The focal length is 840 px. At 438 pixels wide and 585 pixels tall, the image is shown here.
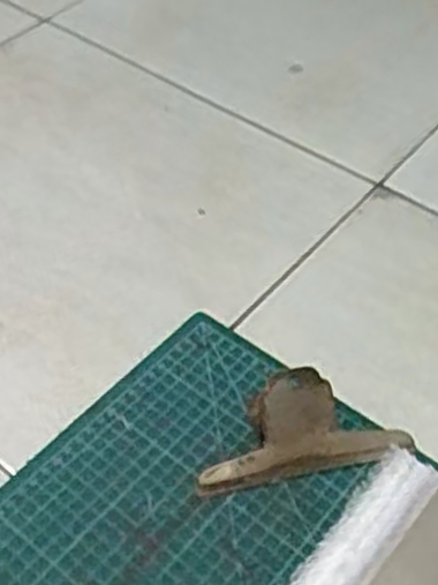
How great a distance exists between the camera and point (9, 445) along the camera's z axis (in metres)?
0.52

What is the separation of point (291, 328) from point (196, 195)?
0.506 feet

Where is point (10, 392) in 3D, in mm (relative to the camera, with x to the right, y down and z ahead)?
(-139, 67, 550)

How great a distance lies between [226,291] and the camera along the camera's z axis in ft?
2.06

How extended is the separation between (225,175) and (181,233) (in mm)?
80

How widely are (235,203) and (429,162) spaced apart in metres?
0.18

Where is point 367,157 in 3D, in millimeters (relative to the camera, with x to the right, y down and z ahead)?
(127, -117, 743)

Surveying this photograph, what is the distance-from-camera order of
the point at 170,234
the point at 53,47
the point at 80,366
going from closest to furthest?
1. the point at 80,366
2. the point at 170,234
3. the point at 53,47

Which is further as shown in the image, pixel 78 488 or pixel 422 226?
pixel 422 226

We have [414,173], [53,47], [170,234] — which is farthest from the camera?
[53,47]

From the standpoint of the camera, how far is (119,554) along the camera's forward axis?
1.578 feet

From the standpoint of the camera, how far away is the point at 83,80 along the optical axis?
806mm

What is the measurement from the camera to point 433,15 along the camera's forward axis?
91.0 cm

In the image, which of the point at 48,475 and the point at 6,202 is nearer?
the point at 48,475

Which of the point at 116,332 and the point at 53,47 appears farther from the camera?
the point at 53,47

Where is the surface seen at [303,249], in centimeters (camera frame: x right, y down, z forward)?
(6.6, -3.3, 66.7)

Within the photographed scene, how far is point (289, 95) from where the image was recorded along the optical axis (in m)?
0.80

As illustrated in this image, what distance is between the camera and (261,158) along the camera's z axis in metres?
0.74

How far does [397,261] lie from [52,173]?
0.959 ft

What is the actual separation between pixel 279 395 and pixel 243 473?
0.173ft

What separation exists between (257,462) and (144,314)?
0.14 m

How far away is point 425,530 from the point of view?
1.642 feet

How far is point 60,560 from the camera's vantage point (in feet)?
1.55
